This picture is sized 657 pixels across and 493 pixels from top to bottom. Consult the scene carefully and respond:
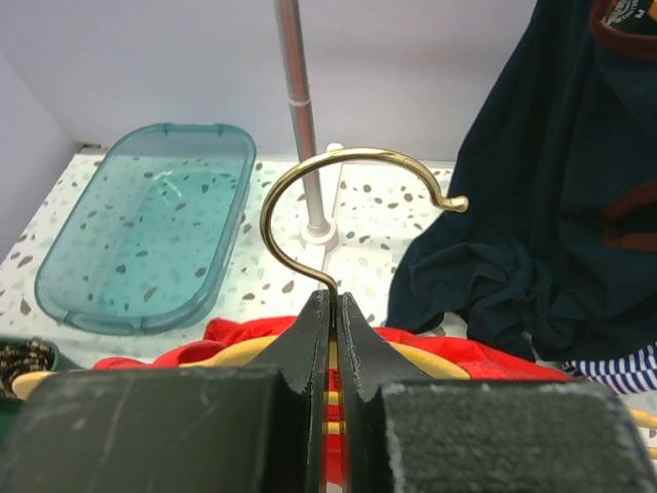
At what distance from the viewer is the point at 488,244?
0.549 meters

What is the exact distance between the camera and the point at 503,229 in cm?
56.0

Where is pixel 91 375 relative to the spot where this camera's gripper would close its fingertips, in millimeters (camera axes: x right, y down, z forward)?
(-19, -7, -116)

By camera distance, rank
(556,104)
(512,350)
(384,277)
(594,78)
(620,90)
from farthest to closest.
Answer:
(384,277), (512,350), (556,104), (594,78), (620,90)

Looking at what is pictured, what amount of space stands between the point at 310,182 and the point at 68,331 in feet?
1.354

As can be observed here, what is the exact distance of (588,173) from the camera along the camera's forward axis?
0.402m

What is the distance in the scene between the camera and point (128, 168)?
0.706m

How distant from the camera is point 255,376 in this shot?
3.7 cm

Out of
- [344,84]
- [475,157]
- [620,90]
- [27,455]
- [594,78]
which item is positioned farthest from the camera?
[344,84]

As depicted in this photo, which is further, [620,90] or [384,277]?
[384,277]

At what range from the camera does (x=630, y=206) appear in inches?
14.41

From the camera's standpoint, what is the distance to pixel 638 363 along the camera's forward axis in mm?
408

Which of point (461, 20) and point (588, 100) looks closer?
point (588, 100)

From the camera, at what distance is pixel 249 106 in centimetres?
69.5

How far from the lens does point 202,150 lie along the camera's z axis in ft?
2.365

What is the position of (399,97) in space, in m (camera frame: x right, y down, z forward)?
(0.101, -0.248, 0.642)

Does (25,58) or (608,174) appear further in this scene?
(25,58)

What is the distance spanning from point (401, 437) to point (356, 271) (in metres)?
0.566

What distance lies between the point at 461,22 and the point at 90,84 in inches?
24.44

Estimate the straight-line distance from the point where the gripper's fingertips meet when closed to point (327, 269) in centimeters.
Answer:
45.4

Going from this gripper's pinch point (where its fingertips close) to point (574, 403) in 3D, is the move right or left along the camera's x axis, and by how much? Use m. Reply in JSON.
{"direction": "right", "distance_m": 0.020}

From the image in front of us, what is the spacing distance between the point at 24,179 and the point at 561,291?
88.0 centimetres

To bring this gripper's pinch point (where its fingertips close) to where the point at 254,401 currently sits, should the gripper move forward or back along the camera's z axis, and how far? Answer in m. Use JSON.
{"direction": "back", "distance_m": 0.115}

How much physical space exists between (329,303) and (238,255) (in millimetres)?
520

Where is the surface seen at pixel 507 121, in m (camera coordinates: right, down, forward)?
(0.208, -0.159, 0.487)

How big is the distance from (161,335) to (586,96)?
1.898 ft

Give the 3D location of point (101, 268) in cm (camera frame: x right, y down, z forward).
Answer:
(-37.2, 2.5, 63.2)
